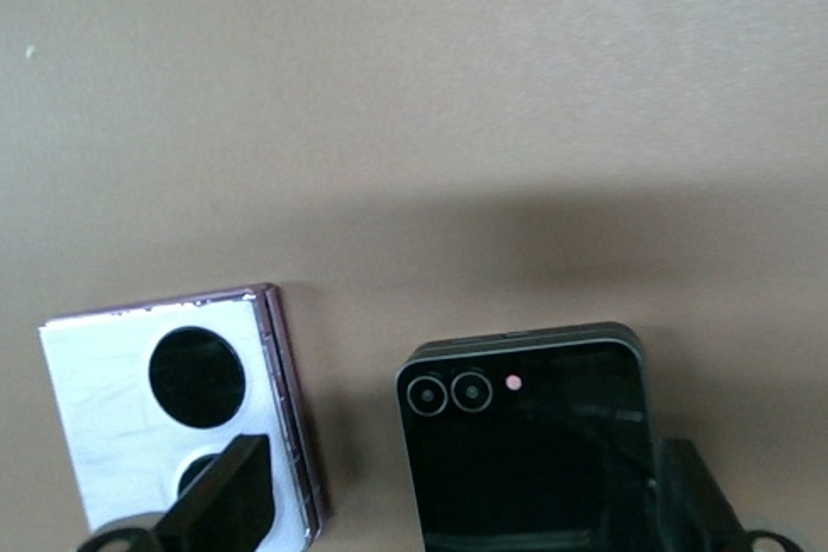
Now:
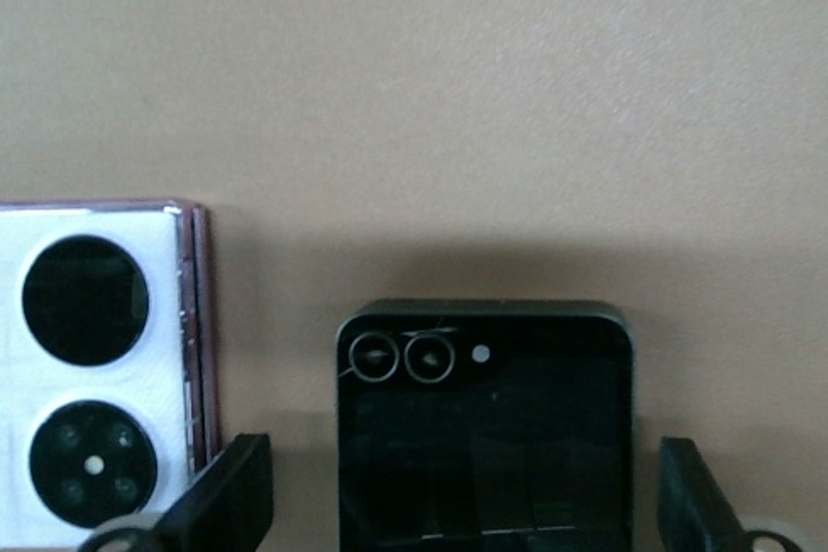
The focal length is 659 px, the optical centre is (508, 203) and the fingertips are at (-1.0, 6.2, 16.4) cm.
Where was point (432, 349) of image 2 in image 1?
[473, 384]
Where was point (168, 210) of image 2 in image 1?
[246, 298]
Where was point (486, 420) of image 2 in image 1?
[525, 436]
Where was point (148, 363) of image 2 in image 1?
[252, 420]
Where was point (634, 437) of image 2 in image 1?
[651, 436]
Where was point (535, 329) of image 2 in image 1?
[555, 357]
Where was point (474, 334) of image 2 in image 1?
[505, 367]
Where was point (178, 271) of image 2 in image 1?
[262, 346]
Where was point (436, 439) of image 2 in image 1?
[487, 456]
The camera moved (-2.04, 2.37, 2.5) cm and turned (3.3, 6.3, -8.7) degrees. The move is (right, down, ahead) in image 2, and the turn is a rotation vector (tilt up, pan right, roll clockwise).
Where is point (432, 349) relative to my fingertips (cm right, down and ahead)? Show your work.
Same point in image 1: (473, 384)
Lens distortion: small
Without the rotation = (473, 384) rotated by (-3.3, -6.3, 8.7) degrees = (368, 415)
Disparity in y = 415 − 349 = 66 px
Pixels from centre = 415 − 203 = 212 px
Depth = (focal length × move down − pixels from centre × move ahead) / disparity = (659 × 2.37 − 212 × 2.5) / 66 = (1561.83 − 530) / 66 = 1031.83 / 66 = 15.6 cm
Right of the camera = (x − centre x) × depth / focal length = (432 − 508) × 15.6 / 659 = -1.8 cm
Down from the camera = (y − centre y) × depth / focal length = (349 − 203) × 15.6 / 659 = 3.5 cm
Offset = (right, down, depth) − fingertips = (-1.8, 3.5, 15.6) − (-1.0, 6.2, 16.4) = (-0.8, -2.7, -0.8) cm
Between the fingers? no
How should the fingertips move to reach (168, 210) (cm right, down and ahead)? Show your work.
Same point in image 1: (246, 298)
Lens distortion: small
Without the rotation = (246, 298) rotated by (-3.3, -6.3, 8.7) degrees = (140, 294)
Disparity in y = 294 − 210 = 84 px
Pixels from centre = 294 − 203 = 91 px
Depth = (focal length × move down − pixels from centre × move ahead) / disparity = (659 × 2.37 − 91 × 2.5) / 84 = (1561.83 − 227.5) / 84 = 1334.33 / 84 = 15.9 cm
Right of the camera = (x − centre x) × depth / focal length = (168 − 508) × 15.9 / 659 = -8.2 cm
Down from the camera = (y − centre y) × depth / focal length = (210 − 203) × 15.9 / 659 = 0.2 cm
Offset = (right, down, depth) − fingertips = (-8.2, 0.2, 15.9) − (-1.0, 6.2, 16.4) = (-7.2, -6.0, -0.5) cm
Between the fingers? no
